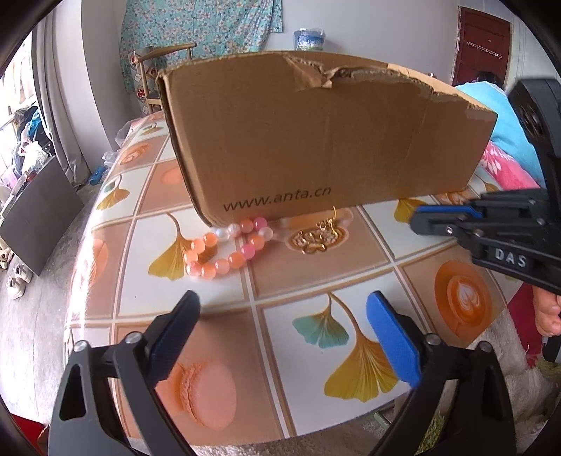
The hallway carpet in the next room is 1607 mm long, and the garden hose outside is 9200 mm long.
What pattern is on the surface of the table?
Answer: It has a grid of brown and white squares decorated with fan-shaped leaves and rounded shapes.
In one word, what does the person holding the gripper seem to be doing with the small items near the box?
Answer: Tidying
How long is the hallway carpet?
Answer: The hallway carpet is 1607 mm long.
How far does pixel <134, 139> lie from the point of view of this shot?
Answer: approximately 27.7 cm
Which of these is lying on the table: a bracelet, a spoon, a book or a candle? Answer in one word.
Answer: Bracelet
